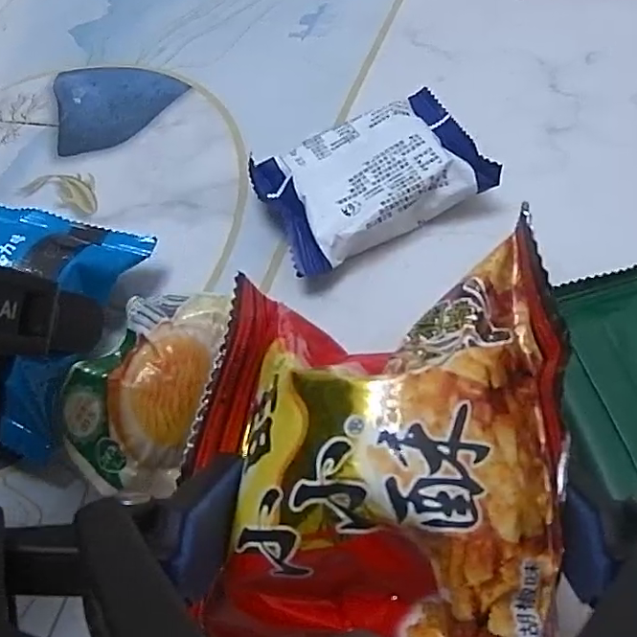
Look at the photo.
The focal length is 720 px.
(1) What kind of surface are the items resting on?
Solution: A pale marble-patterned surface
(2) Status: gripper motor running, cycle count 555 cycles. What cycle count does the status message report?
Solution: 555 cycles
(3) Give an estimate of the overall length of the navy-and-white packet @ (376,176). Report lengths in cm.
Solution: approximately 8 cm
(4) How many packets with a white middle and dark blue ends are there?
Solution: There is one.
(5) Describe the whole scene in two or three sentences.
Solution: Several packaged snacks lie on a pale, marble-patterned surface with blue and gold decoration. A shiny red and gold bag with Chinese lettering sits at the front between dark gripper fingers. Around it are other packets, including a blue one at the left edge and a green item at the right edge.
